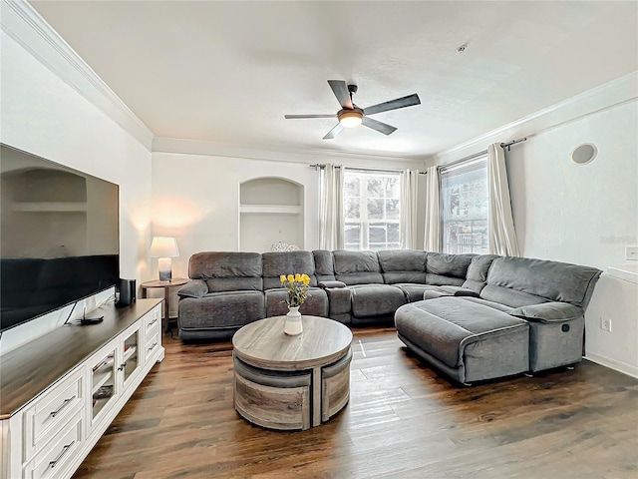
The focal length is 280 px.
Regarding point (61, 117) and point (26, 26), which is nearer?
point (26, 26)

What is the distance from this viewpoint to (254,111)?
11.0 feet

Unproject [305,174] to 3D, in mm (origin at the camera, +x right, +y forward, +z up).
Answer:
(-238, 5004, 1154)

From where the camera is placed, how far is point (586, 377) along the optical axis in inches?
100

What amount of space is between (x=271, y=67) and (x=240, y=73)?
0.31 m

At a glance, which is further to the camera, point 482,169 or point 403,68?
point 482,169

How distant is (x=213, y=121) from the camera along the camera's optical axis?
3.67 metres

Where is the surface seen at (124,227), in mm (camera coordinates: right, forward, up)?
(-2297, 3336, 147)

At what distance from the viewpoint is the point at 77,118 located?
7.86 feet

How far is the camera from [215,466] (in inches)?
61.7

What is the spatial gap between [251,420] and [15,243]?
1.73 metres

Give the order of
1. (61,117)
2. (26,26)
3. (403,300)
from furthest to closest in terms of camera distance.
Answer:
(403,300) → (61,117) → (26,26)

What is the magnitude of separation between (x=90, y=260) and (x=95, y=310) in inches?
22.6

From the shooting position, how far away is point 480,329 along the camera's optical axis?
2.39 meters

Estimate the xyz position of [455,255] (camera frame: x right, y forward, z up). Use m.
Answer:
(2.14, 4.46, -0.26)

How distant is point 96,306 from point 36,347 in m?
0.92

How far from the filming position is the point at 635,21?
193 centimetres

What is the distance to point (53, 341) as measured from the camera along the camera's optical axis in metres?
1.79

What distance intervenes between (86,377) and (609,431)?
3.26m

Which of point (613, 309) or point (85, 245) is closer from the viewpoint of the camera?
point (85, 245)

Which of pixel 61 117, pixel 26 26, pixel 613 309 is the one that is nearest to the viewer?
pixel 26 26

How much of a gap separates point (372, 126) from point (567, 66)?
171cm

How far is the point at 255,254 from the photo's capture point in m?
4.38
